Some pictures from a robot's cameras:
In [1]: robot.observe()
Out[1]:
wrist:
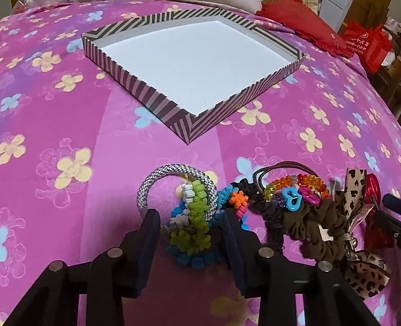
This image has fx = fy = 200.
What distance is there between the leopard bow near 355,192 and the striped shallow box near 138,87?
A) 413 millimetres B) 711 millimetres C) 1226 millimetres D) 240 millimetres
D)

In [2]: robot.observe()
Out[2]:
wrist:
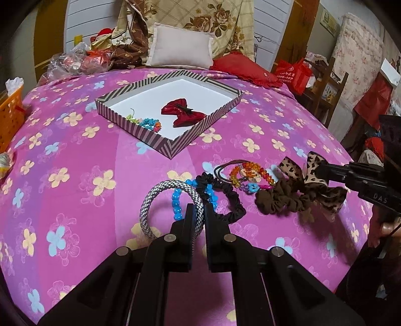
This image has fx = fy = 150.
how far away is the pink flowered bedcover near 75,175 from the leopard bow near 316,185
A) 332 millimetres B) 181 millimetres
A)

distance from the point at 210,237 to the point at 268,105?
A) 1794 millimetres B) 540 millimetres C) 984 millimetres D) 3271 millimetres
B)

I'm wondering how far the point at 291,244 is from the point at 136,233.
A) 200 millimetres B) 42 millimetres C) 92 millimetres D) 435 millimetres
A)

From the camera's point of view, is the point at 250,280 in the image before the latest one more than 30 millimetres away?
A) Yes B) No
A)

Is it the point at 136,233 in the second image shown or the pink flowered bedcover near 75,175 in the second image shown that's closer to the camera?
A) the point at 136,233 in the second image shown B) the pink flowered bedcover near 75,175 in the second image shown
A)

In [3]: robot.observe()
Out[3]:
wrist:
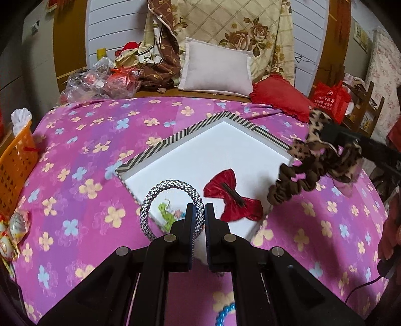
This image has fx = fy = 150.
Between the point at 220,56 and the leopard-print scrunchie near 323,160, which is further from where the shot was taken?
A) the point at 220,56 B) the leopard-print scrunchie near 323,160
A)

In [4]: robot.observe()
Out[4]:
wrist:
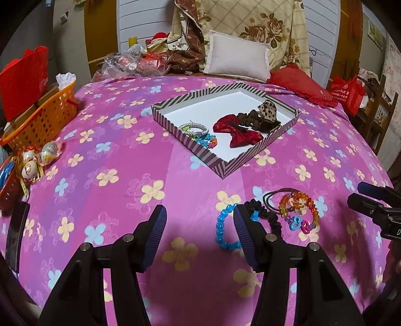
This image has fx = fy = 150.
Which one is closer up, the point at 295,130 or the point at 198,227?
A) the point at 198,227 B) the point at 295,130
A)

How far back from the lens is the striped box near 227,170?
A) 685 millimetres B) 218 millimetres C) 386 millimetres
B)

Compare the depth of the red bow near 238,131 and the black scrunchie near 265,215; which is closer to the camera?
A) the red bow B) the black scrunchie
B)

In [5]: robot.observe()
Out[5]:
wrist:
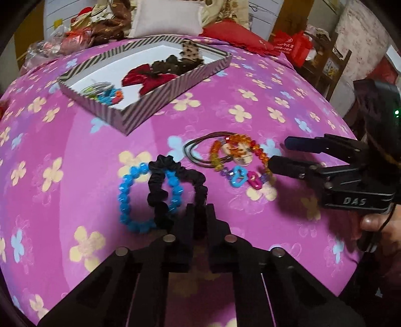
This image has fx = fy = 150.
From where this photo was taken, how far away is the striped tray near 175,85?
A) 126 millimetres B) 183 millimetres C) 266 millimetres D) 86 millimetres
B)

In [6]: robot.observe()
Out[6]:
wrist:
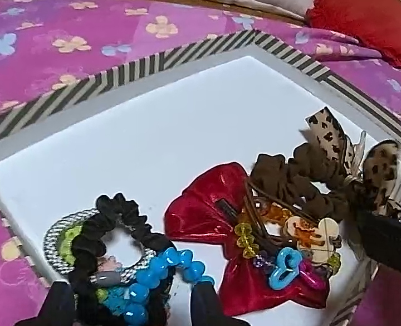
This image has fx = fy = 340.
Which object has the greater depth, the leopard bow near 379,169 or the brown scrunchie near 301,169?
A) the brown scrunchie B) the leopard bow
A)

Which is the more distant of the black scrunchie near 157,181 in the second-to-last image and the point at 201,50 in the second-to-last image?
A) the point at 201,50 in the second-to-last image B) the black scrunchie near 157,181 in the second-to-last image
A)

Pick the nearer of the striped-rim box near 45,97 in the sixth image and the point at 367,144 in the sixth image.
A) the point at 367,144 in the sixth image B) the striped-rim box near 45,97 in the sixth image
B)

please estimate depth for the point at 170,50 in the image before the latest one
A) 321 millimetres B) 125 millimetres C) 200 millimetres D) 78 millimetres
A)

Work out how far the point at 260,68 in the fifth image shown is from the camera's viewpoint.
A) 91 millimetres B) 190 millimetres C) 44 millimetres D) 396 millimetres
D)

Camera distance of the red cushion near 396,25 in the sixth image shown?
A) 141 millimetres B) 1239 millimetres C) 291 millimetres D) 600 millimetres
D)

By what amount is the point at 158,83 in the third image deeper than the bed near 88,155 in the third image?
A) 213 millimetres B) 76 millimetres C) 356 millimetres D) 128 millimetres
C)

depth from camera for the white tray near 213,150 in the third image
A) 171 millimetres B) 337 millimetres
B)

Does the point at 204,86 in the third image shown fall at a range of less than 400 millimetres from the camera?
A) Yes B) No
B)

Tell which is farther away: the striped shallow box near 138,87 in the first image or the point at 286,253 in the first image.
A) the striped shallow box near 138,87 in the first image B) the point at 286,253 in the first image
A)

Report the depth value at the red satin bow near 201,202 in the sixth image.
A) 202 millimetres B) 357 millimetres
A)

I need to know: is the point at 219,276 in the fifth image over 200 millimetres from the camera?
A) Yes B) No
B)

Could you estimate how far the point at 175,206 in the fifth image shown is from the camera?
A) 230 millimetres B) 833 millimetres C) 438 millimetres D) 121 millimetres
D)

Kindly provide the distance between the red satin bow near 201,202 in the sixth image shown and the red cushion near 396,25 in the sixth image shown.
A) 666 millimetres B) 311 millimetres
A)

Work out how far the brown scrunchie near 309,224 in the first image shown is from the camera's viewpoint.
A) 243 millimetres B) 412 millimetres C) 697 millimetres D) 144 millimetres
D)

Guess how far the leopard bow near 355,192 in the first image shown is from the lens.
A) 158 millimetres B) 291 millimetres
A)

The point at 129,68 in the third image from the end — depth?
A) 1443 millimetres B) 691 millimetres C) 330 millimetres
B)

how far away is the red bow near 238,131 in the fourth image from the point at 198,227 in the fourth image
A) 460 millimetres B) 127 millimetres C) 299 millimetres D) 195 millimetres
D)

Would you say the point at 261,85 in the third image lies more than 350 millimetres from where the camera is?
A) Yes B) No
A)

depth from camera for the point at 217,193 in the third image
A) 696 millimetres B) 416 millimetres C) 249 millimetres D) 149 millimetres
C)

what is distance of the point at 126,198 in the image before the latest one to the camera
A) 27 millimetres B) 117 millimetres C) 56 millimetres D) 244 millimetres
B)

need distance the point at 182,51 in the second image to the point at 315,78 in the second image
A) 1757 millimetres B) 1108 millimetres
B)

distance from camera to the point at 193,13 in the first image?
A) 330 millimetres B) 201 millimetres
A)

